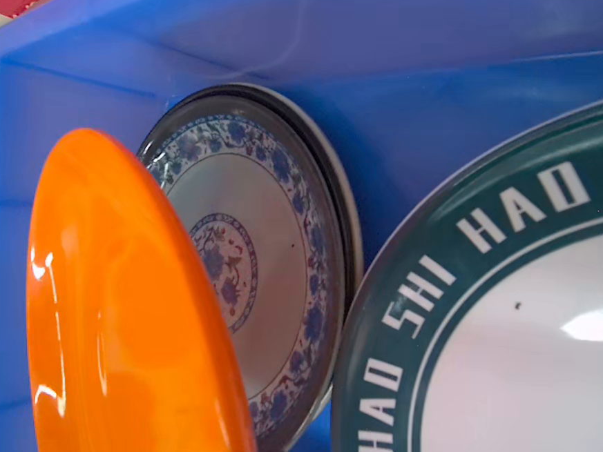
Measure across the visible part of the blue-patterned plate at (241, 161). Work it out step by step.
True span ≈ 12.4 cm
Opposite edges: (211, 88), (329, 383)
Span in pixels = sqrt((329 - 211)^2 + (383 - 88)^2) = 318 px
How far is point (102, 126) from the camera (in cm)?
24.9
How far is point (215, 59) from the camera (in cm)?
17.2
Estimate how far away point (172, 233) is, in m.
0.084
